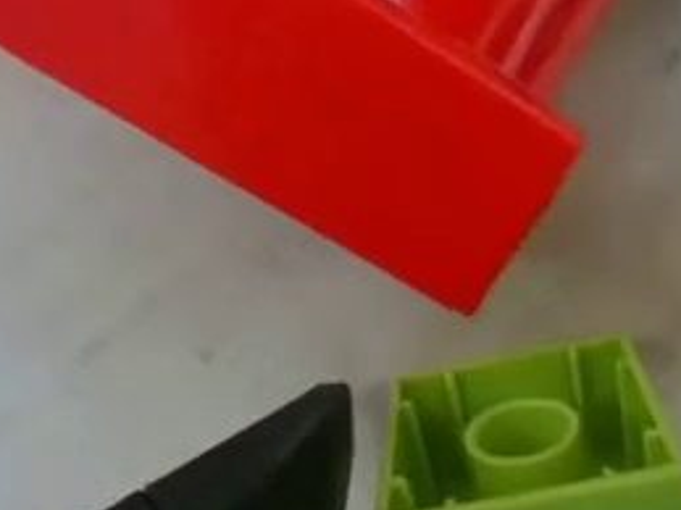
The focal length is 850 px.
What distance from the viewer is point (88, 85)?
0.07 m

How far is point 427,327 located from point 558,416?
0.070ft

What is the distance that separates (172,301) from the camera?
112 mm

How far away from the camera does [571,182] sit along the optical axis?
101 millimetres

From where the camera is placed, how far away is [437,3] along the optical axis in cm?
7.0

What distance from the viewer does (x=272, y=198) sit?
72mm

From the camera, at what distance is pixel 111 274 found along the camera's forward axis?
4.40 inches

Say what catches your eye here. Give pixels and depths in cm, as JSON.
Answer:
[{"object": "small lime-green plastic block", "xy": [535, 495], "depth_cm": 8.5}]

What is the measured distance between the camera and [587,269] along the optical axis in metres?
0.10

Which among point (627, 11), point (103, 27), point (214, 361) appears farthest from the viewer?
point (214, 361)

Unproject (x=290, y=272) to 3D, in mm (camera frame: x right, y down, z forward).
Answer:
(-6, 2, 109)

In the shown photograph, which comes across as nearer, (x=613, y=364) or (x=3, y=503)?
(x=613, y=364)

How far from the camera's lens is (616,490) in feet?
0.27

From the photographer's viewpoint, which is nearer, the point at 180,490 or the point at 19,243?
the point at 180,490

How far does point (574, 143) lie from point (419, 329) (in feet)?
0.15

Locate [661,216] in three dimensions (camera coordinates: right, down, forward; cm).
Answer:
(4.0, -0.5, 10.1)
